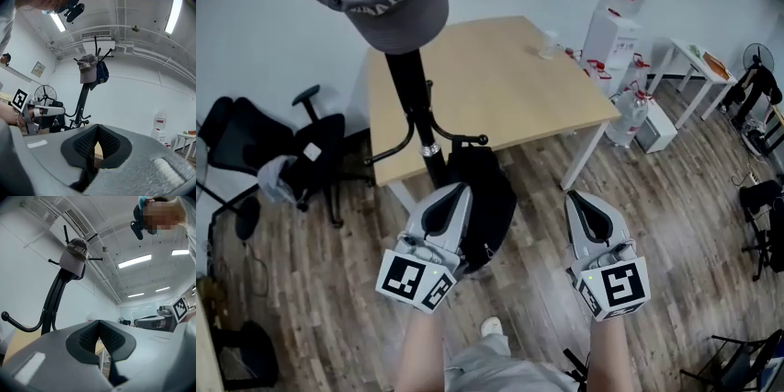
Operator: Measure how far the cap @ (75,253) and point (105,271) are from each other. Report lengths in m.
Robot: Around 2.57 m.
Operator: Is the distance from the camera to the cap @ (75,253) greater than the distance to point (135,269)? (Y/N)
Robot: N.
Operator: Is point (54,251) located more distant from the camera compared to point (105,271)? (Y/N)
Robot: N.
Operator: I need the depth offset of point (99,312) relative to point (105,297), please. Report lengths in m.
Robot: Around -0.81 m.
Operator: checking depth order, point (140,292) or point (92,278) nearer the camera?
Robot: Point (92,278).
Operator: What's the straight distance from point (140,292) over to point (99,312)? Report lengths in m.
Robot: Around 4.06 m.
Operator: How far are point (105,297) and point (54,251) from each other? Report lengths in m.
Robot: Around 3.07 m.
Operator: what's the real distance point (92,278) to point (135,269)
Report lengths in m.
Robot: Around 2.37 m.
